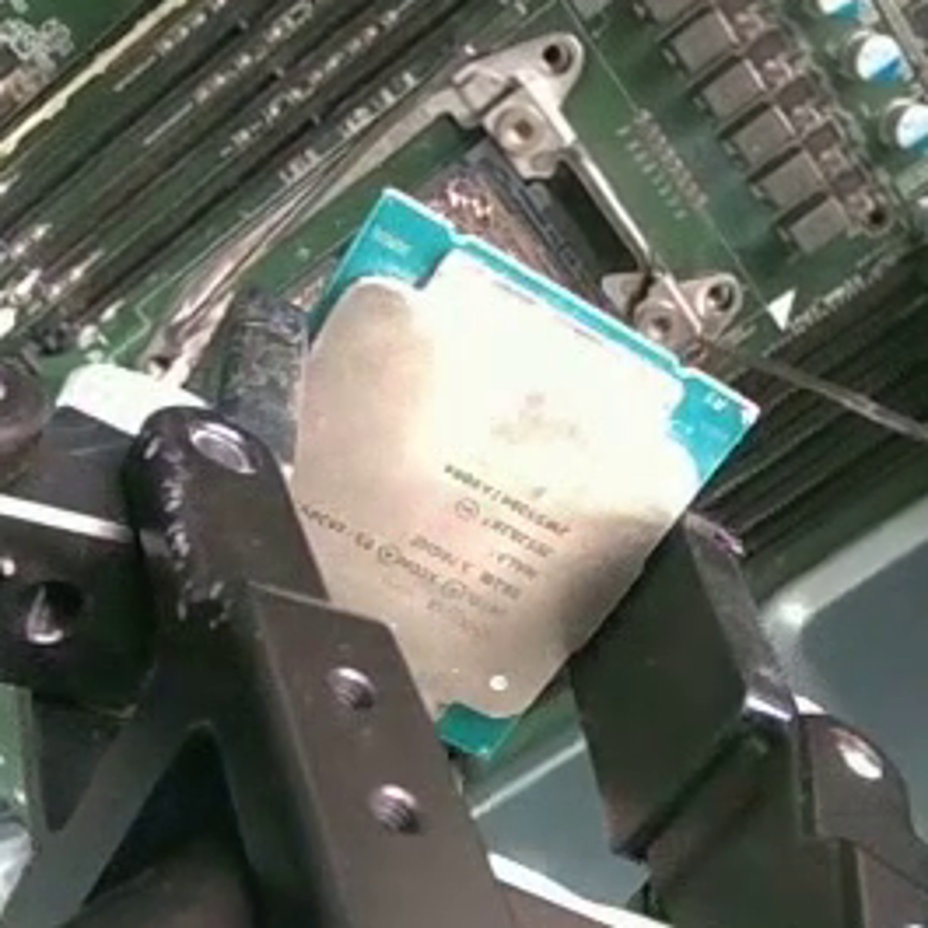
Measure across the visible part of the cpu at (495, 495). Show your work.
Physical size ≈ 4.1 cm
Opposite edges: (306, 353), (626, 593)
Size in pixels = sqrt((626 - 306)^2 + (593 - 353)^2) = 400 px
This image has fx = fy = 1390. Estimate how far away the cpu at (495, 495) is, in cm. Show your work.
Depth = focal length * physical size / size in pixels = 1390 * 4.1 / 400 = 14.2 cm
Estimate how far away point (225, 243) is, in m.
0.264
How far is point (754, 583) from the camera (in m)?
0.301
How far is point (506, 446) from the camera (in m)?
0.138
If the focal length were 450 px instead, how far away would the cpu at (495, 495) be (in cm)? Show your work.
Depth = focal length * physical size / size in pixels = 450 * 4.1 / 400 = 4.6 cm
